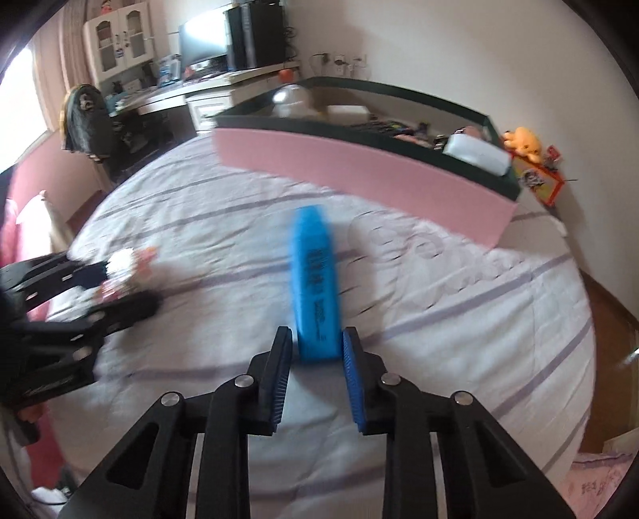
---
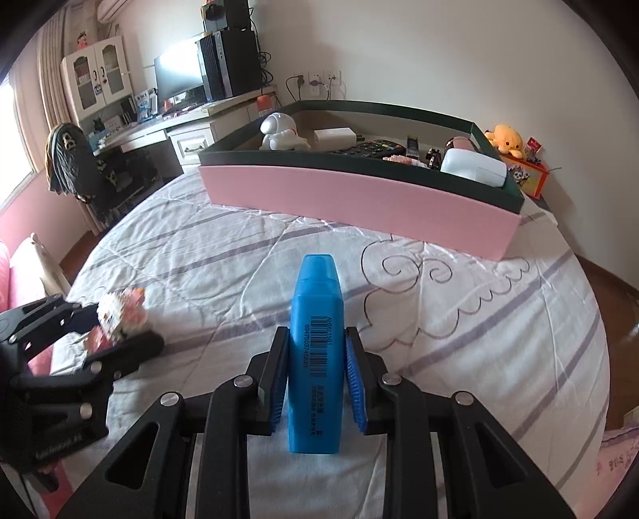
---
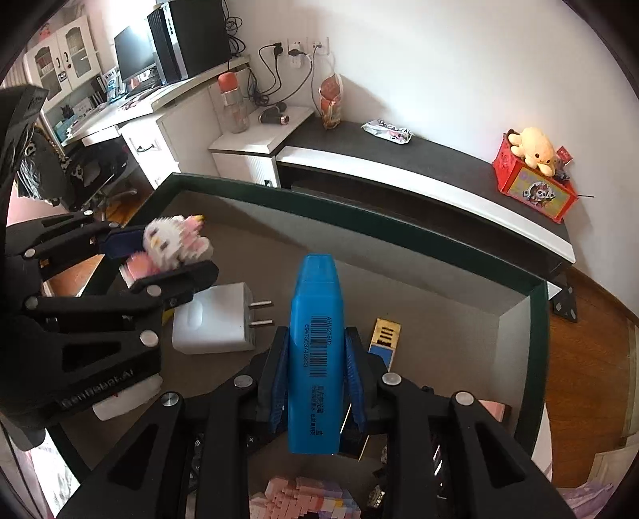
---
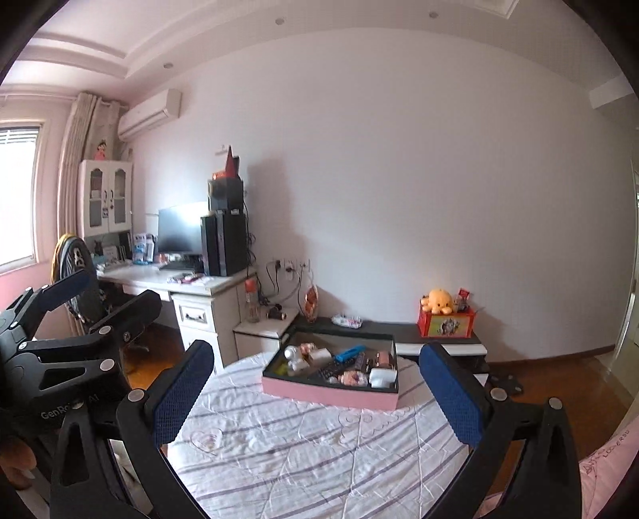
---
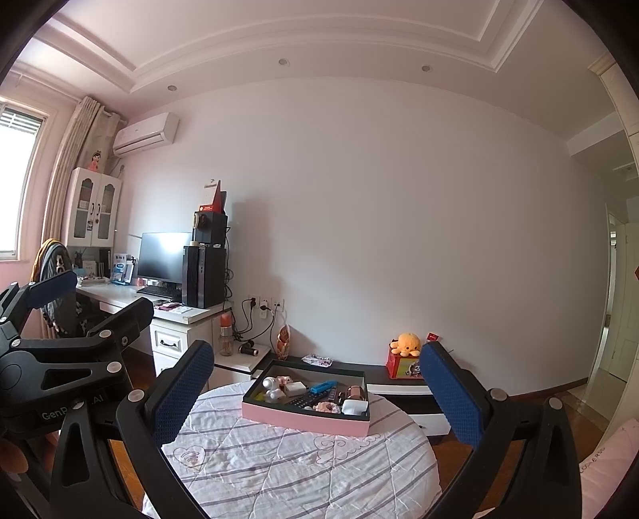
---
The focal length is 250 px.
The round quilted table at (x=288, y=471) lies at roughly thirty-three centimetres from the camera.
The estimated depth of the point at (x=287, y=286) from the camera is one hundred sixty-three centimetres.
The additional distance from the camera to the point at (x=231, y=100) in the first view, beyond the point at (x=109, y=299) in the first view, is sixty-six centimetres.
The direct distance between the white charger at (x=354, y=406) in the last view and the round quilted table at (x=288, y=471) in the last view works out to twenty-two centimetres.
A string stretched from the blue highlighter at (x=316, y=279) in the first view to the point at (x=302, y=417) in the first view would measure seven centimetres.
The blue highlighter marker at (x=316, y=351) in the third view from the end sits ten centimetres from the camera.
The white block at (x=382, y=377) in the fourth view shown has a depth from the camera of forty-six centimetres.
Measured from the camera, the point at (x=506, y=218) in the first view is thirteen centimetres away.
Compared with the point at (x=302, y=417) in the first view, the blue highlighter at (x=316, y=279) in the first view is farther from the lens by three centimetres.
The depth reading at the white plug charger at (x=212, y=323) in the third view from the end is thirteen centimetres.
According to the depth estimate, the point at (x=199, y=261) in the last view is one hundred thirty-three centimetres from the camera.
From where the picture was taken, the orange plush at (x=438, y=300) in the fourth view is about one hundred twenty-seven centimetres away.
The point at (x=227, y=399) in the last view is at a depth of fifty-four centimetres.
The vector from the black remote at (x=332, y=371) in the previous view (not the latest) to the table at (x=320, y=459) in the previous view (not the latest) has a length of twenty-four centimetres.
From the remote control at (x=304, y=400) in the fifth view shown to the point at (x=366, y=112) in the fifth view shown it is one hundred eighty-five centimetres.
